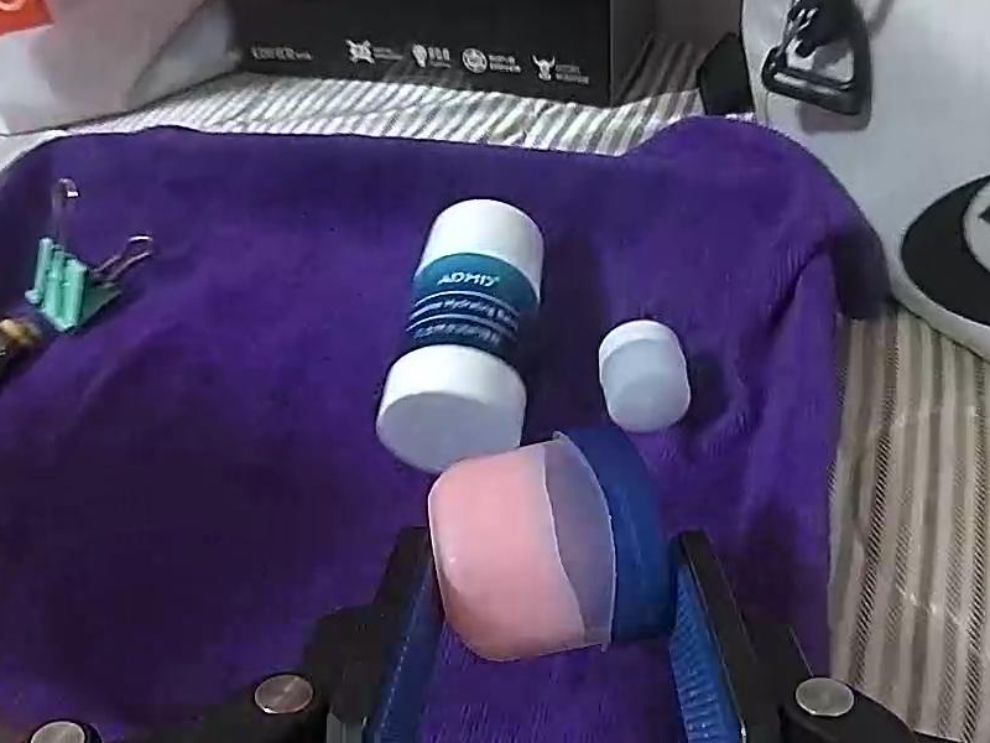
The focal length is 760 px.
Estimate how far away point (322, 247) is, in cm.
26.4
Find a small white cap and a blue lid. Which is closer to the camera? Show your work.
Small white cap: at (642, 373), depth ~ 19.4 cm
Blue lid: at (637, 533), depth ~ 11.1 cm
Depths: 11.1 < 19.4
Closer to the camera: blue lid
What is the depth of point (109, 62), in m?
0.339
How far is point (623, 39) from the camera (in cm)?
32.6
